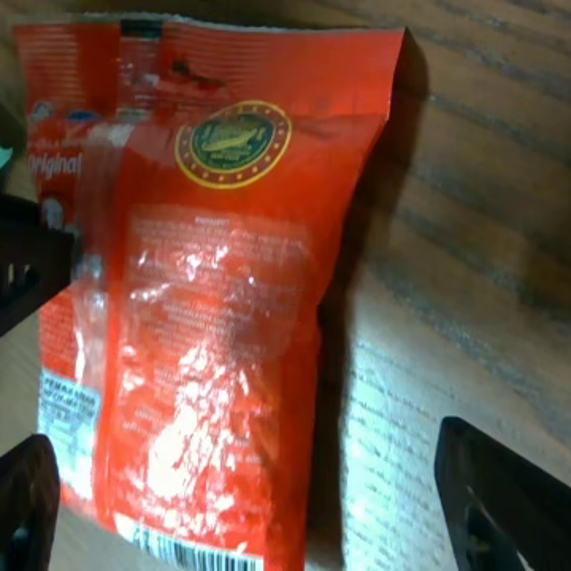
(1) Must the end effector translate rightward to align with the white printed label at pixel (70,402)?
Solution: No
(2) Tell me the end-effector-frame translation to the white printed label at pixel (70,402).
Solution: Left 1.9 in / down 0.9 in / forward 2.0 in
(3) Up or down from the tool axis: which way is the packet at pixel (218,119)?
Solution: Up
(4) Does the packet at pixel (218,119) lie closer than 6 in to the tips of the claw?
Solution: Yes
